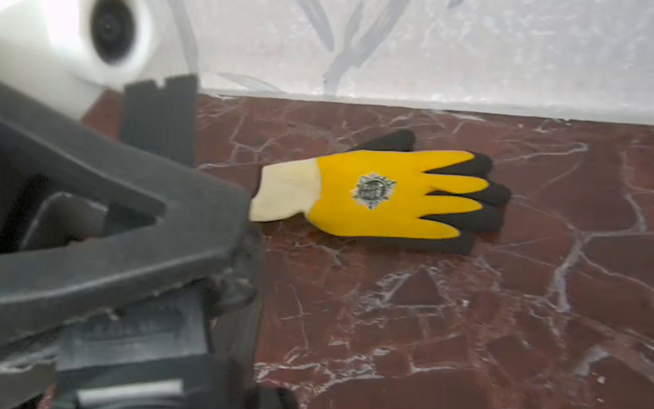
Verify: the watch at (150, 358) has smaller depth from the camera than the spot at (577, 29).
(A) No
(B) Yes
B
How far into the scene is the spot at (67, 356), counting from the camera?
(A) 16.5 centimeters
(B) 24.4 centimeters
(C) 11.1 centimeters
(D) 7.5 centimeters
D
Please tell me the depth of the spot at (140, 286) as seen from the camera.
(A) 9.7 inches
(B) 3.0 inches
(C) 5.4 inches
B
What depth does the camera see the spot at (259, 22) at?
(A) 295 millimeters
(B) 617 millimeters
B
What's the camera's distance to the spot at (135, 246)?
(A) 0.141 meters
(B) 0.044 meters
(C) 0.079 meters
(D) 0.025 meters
C
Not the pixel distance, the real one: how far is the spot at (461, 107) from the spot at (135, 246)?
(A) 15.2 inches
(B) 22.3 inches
B
